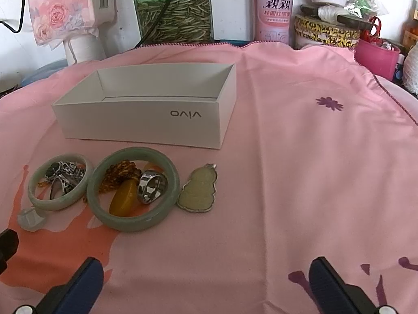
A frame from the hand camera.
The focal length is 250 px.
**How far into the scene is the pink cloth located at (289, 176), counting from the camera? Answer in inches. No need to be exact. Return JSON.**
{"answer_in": 7}

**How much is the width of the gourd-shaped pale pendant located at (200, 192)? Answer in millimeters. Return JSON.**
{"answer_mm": 25}

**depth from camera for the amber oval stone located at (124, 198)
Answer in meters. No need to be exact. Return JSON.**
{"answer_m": 0.17}

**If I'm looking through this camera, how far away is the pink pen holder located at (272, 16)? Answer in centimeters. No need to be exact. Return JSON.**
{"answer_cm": 30}

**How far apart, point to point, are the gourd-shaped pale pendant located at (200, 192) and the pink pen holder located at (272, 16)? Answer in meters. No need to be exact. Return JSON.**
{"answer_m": 0.30}

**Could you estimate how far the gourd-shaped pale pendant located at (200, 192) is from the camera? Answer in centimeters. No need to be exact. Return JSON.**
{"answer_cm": 19}

